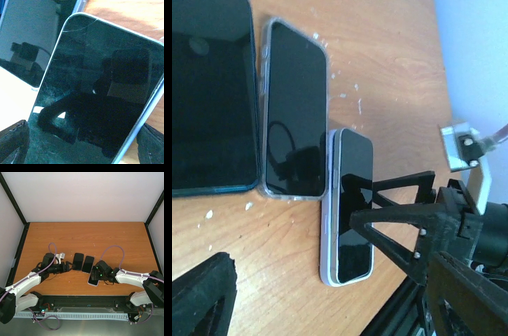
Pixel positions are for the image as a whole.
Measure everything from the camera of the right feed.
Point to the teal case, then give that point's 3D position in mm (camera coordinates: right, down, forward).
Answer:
(196, 98), at (-89, -43, 164)

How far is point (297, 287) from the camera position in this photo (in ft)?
0.752

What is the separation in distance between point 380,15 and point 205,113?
0.346 metres

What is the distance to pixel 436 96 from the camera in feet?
1.957

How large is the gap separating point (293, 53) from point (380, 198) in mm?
177

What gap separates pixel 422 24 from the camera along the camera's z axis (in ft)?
1.876

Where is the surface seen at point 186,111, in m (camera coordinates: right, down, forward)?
(-0.092, -0.034, 0.158)

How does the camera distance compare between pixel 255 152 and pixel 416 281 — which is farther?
pixel 416 281

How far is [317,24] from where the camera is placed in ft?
0.934

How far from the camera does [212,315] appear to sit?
0.079 meters

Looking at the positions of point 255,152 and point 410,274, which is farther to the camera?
point 410,274

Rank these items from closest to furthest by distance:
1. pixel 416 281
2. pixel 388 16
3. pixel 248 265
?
pixel 248 265, pixel 416 281, pixel 388 16

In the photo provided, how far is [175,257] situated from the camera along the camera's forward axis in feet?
0.508

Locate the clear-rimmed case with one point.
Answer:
(293, 112)

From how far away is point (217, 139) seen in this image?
0.567 feet

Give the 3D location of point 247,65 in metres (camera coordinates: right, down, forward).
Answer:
(-0.068, -0.075, 0.196)

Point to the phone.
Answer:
[347, 203]

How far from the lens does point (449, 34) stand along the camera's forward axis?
68.7cm

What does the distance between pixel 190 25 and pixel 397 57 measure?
350 millimetres

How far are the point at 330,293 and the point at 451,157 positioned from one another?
0.168 meters
